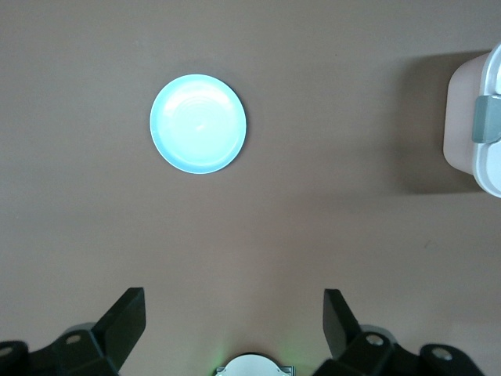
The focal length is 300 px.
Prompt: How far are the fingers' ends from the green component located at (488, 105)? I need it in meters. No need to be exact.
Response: 0.45 meters

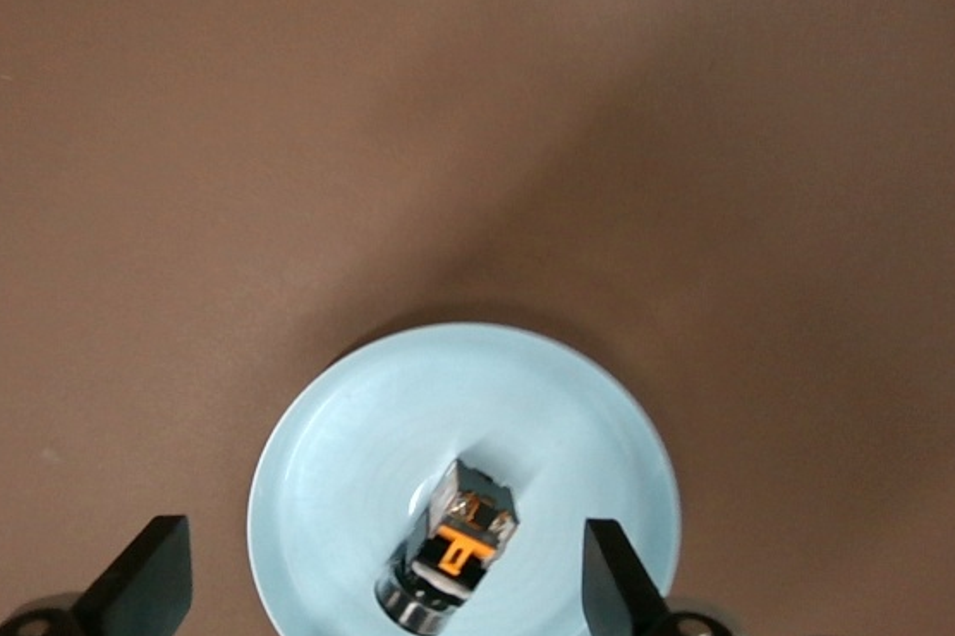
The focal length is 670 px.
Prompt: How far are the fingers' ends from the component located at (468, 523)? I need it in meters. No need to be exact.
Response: 0.10 meters

